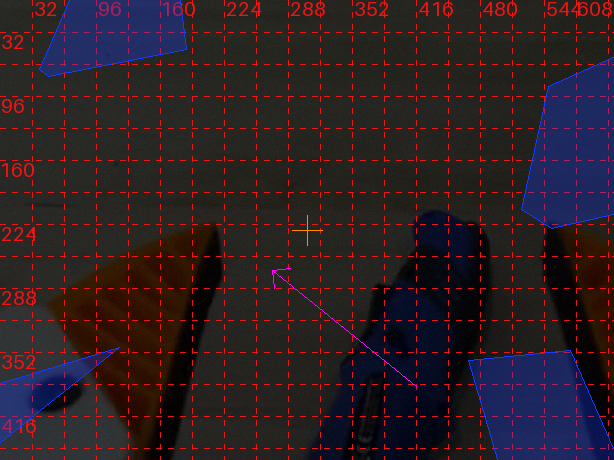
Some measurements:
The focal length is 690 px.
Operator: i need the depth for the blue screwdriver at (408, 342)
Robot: The depth is 315 mm.
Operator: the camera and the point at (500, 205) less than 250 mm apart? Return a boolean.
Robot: False
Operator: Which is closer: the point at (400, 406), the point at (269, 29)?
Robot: The point at (400, 406) is nearer the lens.
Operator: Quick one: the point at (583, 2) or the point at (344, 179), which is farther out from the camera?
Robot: I think the point at (583, 2).
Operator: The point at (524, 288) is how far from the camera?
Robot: That's 372 mm.
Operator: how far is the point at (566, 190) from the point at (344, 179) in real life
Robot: Best guess: 140 mm.
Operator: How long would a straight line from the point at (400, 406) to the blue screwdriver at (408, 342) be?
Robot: Close to 32 mm.
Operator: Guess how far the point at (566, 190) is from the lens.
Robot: I'd estimate 414 mm.
